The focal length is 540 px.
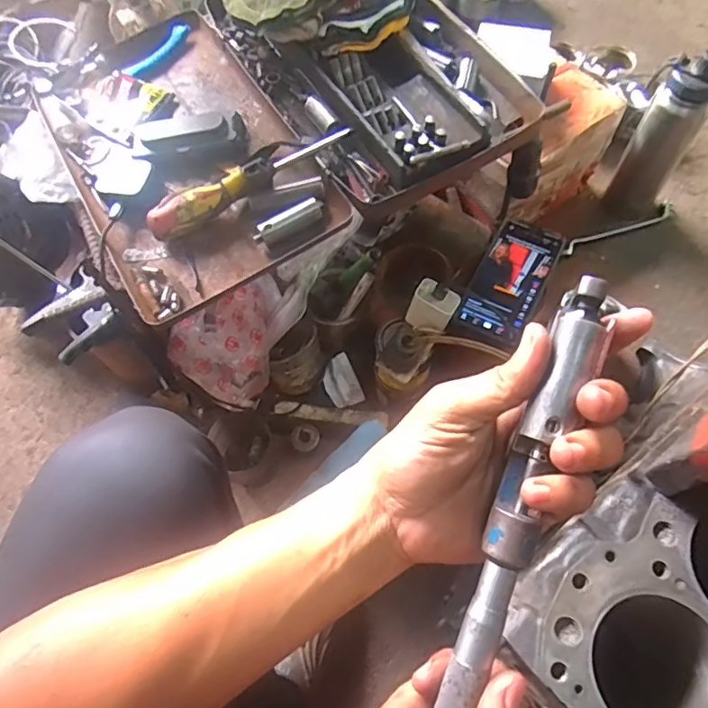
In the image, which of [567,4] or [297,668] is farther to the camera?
[567,4]

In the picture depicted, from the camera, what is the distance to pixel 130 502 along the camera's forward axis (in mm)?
323

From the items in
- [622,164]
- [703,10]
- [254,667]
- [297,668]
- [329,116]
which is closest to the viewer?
[254,667]

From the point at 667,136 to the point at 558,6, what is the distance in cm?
57.3

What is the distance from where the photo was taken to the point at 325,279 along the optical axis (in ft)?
2.565

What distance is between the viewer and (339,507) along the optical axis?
28.0 cm

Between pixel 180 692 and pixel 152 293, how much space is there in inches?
12.26

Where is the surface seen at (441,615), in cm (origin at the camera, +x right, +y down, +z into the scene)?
(10.5, 31.2, 64.9)

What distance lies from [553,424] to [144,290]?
365 mm

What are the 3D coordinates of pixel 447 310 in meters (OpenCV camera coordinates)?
(0.100, -0.047, 0.585)

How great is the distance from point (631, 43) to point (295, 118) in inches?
36.38

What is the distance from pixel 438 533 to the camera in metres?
0.263

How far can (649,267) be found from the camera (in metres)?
0.863

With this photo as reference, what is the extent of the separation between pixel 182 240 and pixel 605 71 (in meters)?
0.881

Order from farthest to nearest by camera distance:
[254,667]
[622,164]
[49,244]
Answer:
[622,164], [49,244], [254,667]

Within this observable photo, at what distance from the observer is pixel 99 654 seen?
25.3 cm

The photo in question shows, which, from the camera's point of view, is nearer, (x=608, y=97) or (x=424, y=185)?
(x=424, y=185)

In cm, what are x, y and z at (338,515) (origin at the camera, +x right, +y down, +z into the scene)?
(-0.8, 8.2, 27.8)

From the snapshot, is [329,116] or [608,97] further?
[608,97]

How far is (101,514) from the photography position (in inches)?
12.66

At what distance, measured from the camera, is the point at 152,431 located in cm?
35.2

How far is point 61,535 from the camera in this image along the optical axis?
32.2 centimetres

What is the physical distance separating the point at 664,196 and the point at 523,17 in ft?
1.633
